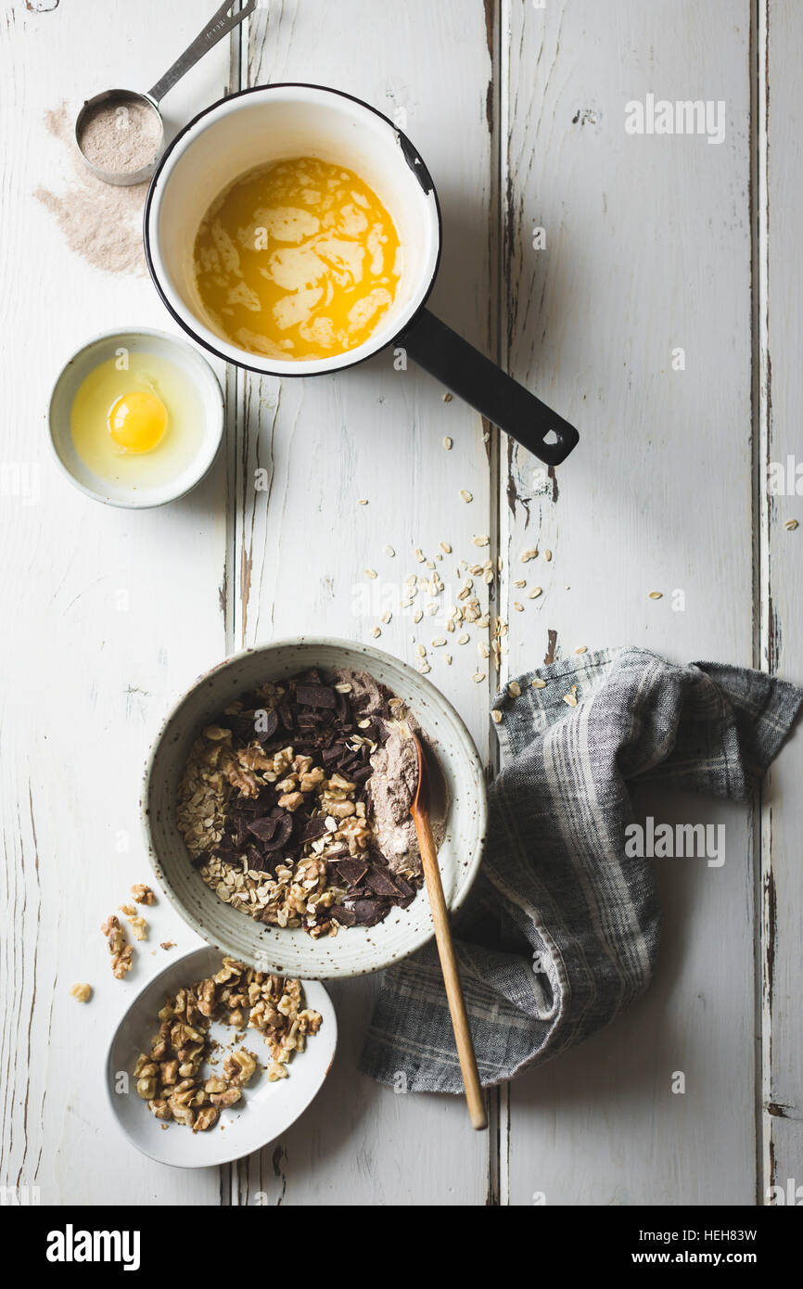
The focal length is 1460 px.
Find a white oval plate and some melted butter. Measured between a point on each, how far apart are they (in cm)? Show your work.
White oval plate: pixel (255, 1098), depth ~ 85.5 cm
Melted butter: pixel (298, 261), depth ~ 85.9 cm
Gap across the image ~ 49.4 cm
Depth gap = 85.9 - 85.5 = 0.4 cm
Distance = sqrt(gap across the image**2 + depth gap**2) = sqrt(49.4**2 + 0.4**2) = 49.4 cm
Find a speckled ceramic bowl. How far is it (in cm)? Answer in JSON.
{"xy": [297, 942], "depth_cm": 79.9}
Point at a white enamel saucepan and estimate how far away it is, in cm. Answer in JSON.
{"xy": [396, 188], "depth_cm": 84.7}
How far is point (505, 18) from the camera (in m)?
0.898
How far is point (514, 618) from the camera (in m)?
0.890
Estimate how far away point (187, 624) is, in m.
0.888
